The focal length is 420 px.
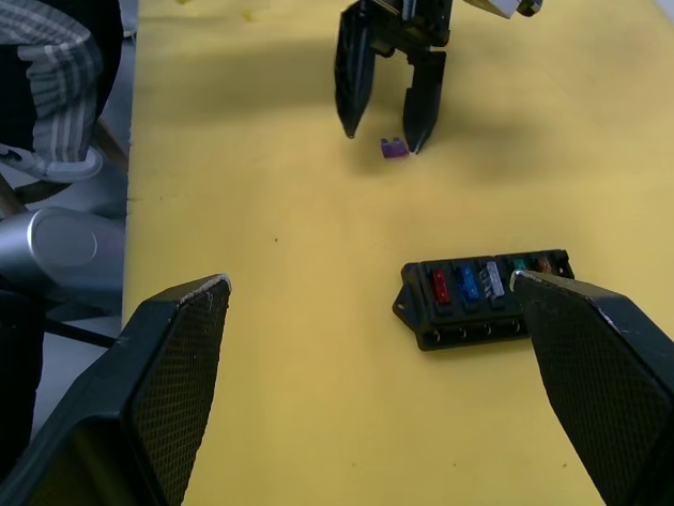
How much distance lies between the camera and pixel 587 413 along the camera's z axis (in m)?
0.075

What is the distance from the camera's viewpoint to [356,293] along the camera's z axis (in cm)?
24.7

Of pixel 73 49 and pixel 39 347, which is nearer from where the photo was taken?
pixel 39 347

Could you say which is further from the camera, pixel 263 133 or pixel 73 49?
pixel 73 49

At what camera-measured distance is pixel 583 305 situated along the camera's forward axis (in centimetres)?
7.4

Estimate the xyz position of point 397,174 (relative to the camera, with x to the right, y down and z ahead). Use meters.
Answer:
(0.042, -0.054, 0.290)

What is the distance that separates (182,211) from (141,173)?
0.041 meters

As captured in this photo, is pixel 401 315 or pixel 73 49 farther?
pixel 73 49

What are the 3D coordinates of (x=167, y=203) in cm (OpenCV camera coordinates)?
(-10.6, -3.1, 26.0)

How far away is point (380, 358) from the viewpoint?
0.230 m

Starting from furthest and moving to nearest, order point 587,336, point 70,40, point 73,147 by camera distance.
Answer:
point 73,147
point 70,40
point 587,336

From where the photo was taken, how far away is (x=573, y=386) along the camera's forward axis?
0.261 feet

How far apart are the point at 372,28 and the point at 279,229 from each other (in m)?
0.133

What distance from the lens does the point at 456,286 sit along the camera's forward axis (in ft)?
0.735

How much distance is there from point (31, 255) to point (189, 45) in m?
0.227

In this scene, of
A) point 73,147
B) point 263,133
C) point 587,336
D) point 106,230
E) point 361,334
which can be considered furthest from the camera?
point 73,147

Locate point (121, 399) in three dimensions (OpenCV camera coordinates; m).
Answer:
(-0.029, 0.020, 0.056)

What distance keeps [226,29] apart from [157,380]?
1.150 ft

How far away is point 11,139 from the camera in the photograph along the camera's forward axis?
729mm

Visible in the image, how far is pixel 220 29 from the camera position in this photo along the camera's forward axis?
339 millimetres

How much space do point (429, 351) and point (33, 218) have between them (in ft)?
1.192

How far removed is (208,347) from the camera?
86 mm

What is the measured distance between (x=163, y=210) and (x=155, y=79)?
0.117 meters
